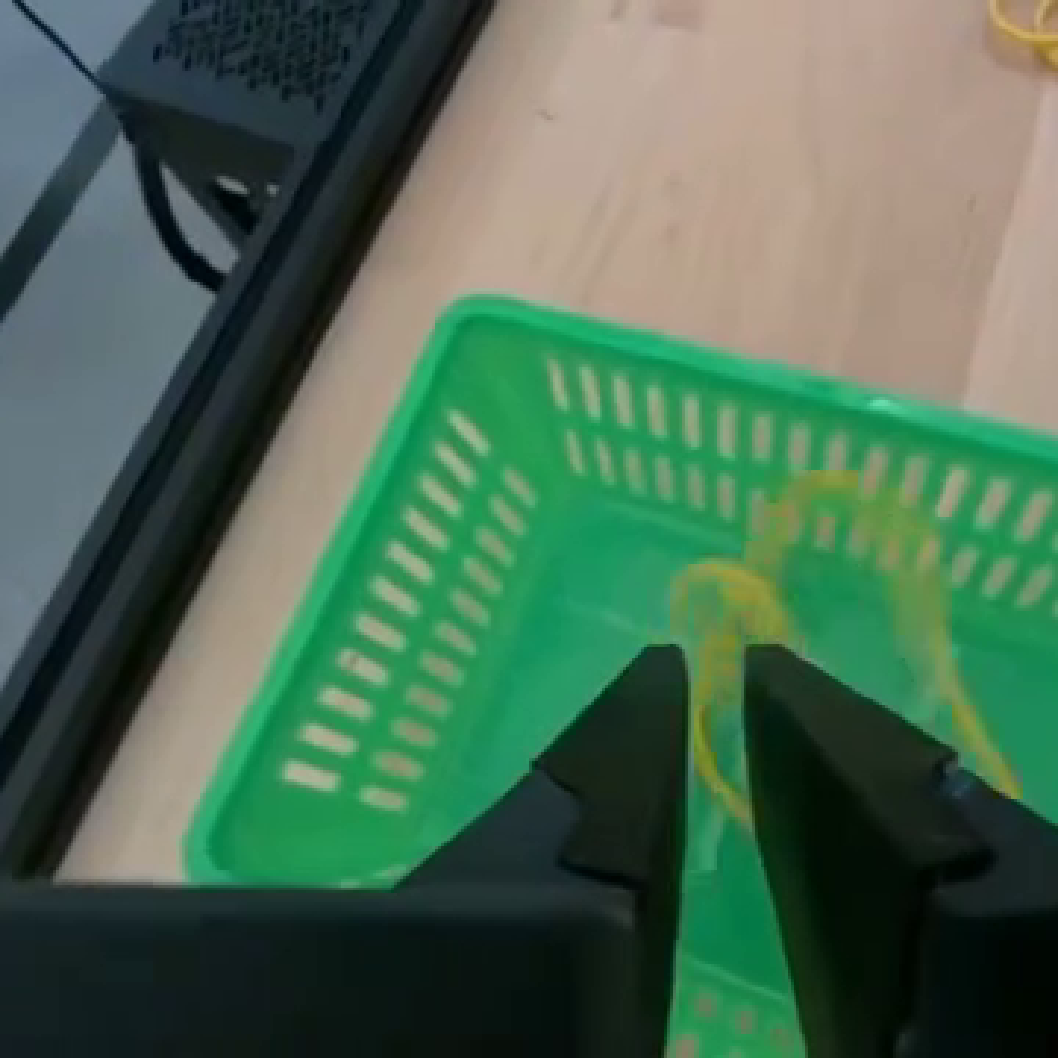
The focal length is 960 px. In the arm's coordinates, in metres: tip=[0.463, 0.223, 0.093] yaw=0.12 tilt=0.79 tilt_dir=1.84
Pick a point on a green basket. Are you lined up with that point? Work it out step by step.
Green basket: pixel (595, 445)
Spot straight below the gripper: (749, 818)
Gap right in the image ≈ -0.027 m
Gap up in the image ≈ 0.072 m
Image right, in the arm's axes = (cos(yaw), sin(yaw)) = (cos(0.12), sin(0.12)) = (0.993, 0.120)
Image up, in the arm's axes = (-sin(yaw), cos(yaw)) = (-0.120, 0.993)
Move = gap right × image right + gap up × image up = -0.027 × (0.993, 0.120) + 0.072 × (-0.120, 0.993) = (-0.035, 0.068) m
Target = tip + move = (0.463, 0.223) + (-0.035, 0.068) = (0.428, 0.291) m
Length of the move = √((-0.035)² + 0.068²) = 0.076 m
Lined up (within 0.02 m)? 0.076 ≥ 0.02, so no
